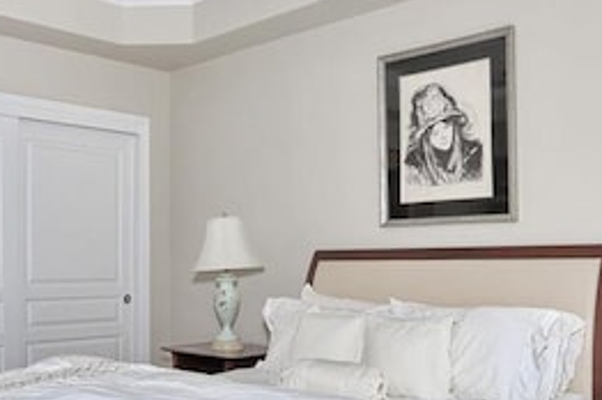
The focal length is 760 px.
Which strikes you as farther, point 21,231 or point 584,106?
point 21,231

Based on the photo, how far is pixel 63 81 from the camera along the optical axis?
4726 millimetres

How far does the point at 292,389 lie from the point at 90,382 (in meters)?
0.77

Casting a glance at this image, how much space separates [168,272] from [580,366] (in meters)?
2.93

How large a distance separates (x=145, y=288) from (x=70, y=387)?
8.72 feet

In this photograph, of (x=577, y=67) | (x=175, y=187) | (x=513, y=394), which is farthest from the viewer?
(x=175, y=187)

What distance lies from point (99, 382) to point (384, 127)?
84.6 inches

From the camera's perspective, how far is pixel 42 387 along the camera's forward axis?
2.51 meters

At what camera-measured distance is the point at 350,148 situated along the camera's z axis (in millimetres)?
4295

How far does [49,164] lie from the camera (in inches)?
183

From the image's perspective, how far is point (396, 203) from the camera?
13.3 feet

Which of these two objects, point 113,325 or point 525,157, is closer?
point 525,157

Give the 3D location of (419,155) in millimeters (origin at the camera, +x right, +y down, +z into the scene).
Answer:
(589, -217, 3990)

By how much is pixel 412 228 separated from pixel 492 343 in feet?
3.35

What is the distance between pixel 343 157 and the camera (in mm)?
4326

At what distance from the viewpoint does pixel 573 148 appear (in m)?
3.51

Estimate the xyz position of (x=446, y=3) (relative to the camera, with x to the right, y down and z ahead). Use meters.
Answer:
(0.70, -0.96, 3.96)

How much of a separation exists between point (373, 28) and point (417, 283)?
1399 millimetres

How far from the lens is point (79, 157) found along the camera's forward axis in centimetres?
482

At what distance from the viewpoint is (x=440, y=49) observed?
12.9 ft

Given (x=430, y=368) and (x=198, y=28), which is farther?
(x=198, y=28)

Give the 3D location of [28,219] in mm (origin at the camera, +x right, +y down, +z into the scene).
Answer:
(-1673, 120, 4526)

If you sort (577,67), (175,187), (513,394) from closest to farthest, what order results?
1. (513,394)
2. (577,67)
3. (175,187)
